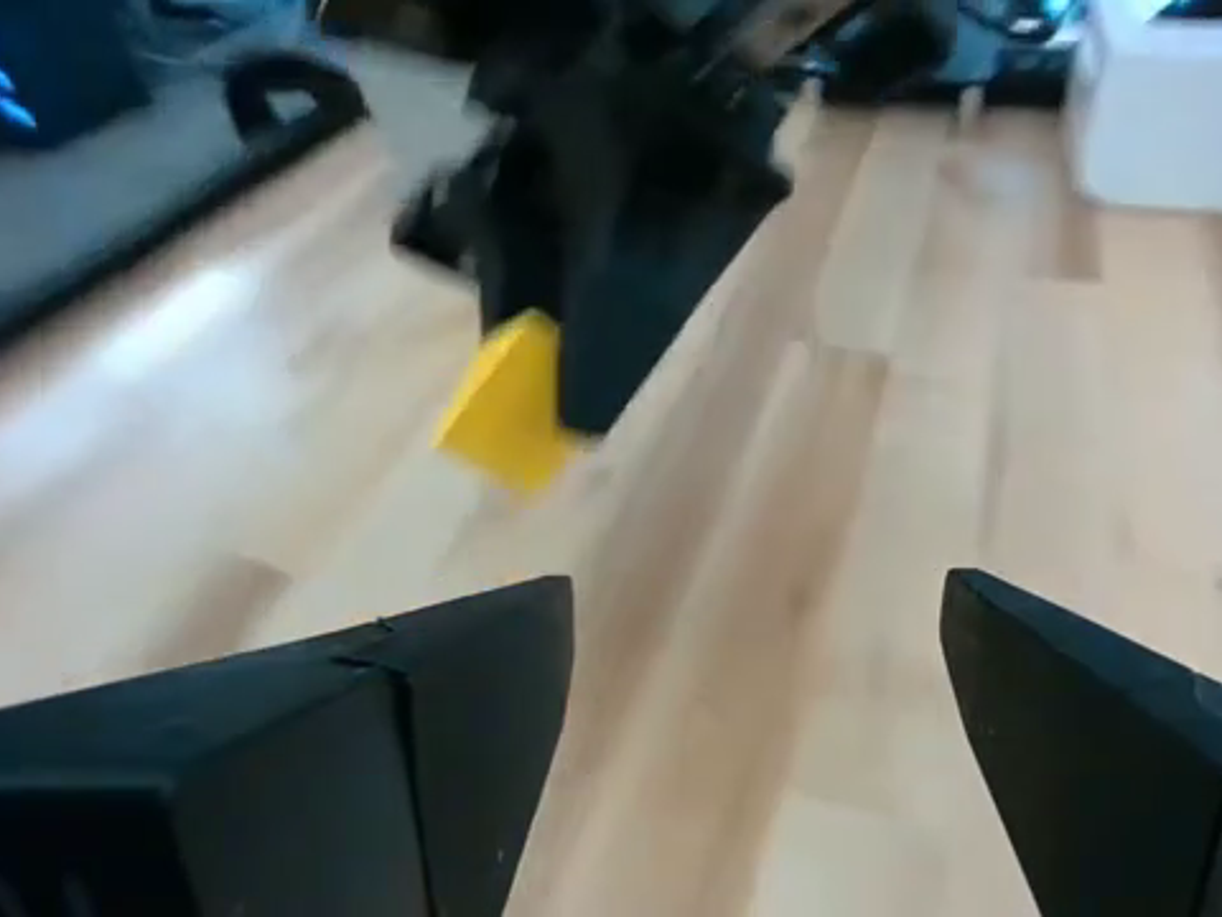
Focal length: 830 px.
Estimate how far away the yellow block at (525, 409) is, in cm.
20.9
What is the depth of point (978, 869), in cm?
21.1
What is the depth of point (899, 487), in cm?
30.8
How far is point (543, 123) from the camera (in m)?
0.192
